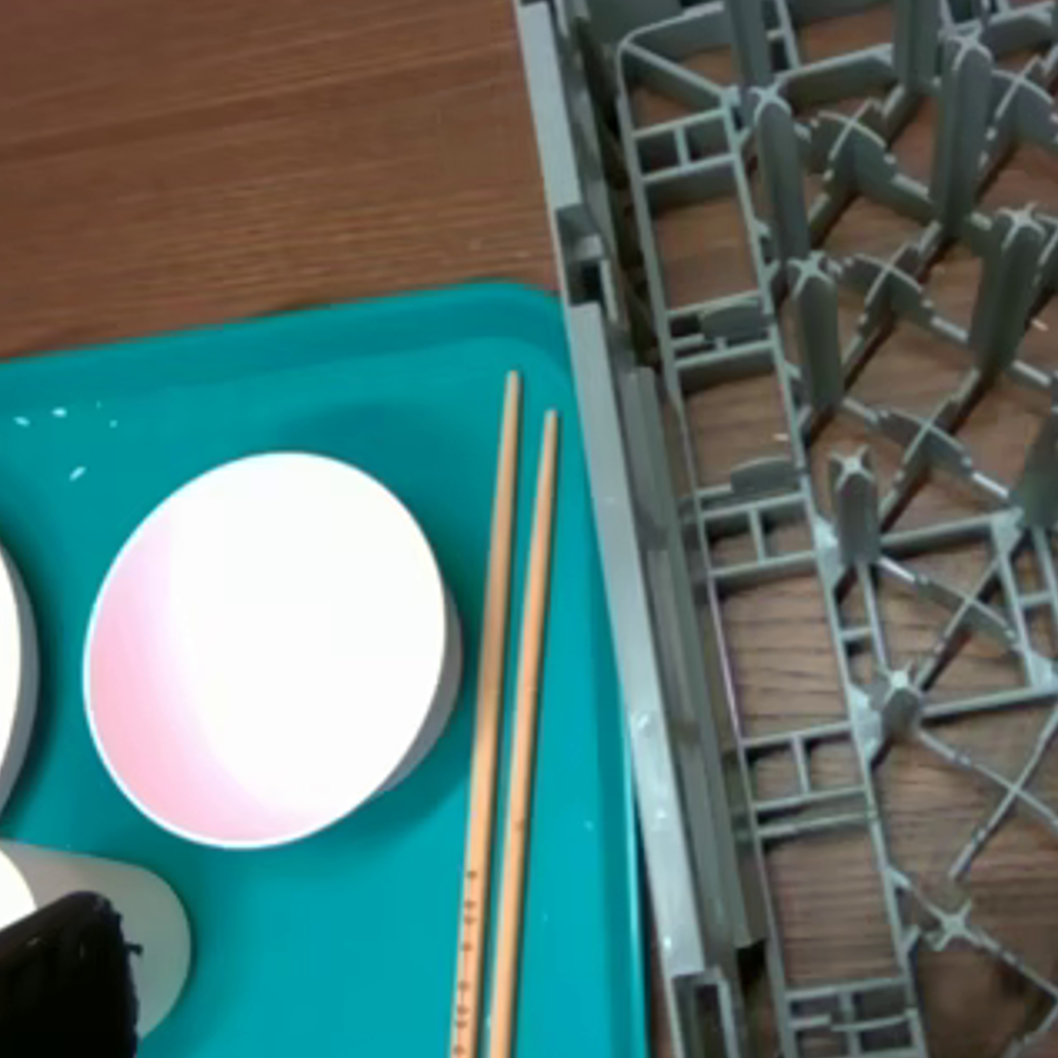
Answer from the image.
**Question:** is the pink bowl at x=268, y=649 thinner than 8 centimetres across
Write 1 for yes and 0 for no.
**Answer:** 0

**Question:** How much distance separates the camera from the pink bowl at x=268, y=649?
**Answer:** around 36.6 centimetres

